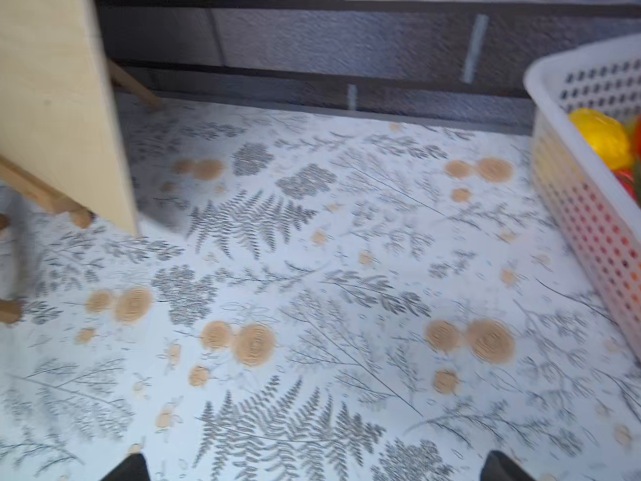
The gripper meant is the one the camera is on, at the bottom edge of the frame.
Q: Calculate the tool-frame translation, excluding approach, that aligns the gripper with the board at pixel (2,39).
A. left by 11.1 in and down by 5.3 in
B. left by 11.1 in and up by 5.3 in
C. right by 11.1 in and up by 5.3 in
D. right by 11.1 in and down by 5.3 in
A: B. left by 11.1 in and up by 5.3 in
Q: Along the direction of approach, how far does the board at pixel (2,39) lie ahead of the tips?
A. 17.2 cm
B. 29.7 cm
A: B. 29.7 cm
